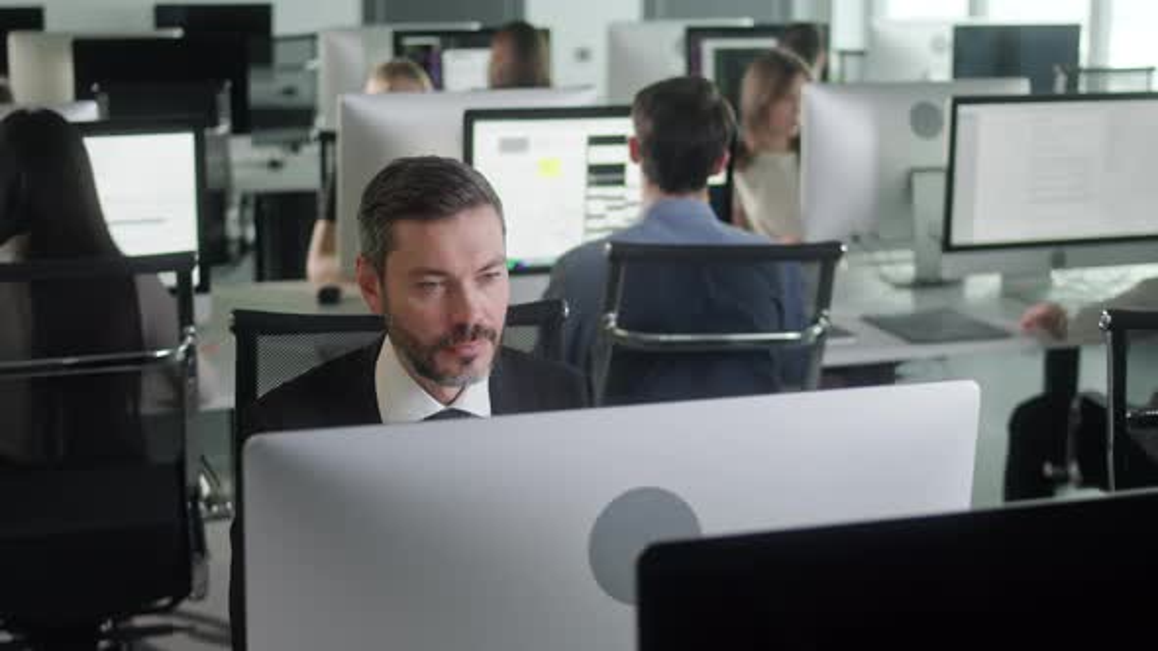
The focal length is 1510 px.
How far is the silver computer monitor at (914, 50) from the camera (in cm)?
596.5
